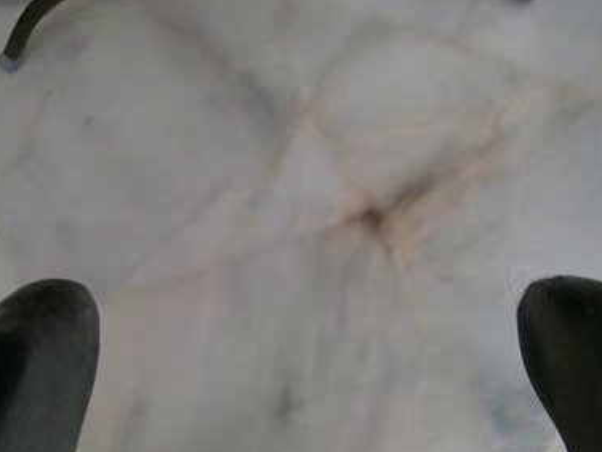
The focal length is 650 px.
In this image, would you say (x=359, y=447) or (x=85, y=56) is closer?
(x=359, y=447)

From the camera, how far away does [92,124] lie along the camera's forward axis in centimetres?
79.9

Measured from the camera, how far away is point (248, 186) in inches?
29.09

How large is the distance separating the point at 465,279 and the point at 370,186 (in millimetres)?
140

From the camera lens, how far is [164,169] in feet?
2.506

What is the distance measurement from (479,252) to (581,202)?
0.372 ft

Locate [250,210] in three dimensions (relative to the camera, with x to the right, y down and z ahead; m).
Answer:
(-0.059, -0.017, 0.729)

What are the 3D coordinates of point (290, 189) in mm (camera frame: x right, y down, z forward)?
(-14, -40, 731)

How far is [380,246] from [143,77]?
0.374 metres

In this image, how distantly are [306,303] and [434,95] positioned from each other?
0.902 ft

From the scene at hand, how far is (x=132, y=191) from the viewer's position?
0.759 meters

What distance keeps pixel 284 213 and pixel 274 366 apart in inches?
6.63

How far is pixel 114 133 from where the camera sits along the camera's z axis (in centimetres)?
79.2

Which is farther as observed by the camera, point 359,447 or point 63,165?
point 63,165

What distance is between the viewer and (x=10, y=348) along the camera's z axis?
67 millimetres

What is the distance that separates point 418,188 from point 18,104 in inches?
20.46

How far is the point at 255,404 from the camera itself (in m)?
0.657

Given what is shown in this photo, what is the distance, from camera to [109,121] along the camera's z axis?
31.44 inches

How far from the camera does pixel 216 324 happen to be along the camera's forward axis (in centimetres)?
68.9

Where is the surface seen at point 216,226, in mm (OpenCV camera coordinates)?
(-97, 1, 727)
